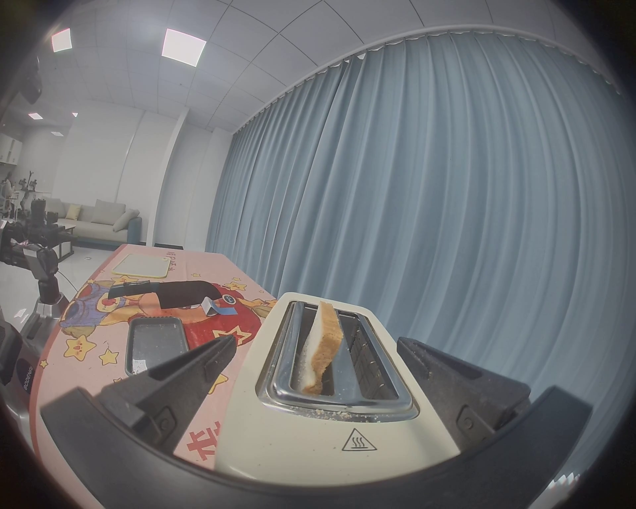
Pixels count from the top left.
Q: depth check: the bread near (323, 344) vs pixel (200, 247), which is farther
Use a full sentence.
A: Out of the bread near (323, 344) and pixel (200, 247), the one further from the camera is pixel (200, 247).
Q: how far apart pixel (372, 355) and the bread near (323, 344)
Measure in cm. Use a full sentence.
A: Pixel (372, 355) and the bread near (323, 344) sit about 6.3cm from each other.
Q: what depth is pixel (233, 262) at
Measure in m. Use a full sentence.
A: From the lens, pixel (233, 262) is about 2.146m away.
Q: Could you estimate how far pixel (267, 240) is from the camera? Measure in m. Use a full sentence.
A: In this image, the depth of pixel (267, 240) is roughly 1.572m.
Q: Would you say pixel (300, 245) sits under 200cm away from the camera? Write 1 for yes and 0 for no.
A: 1
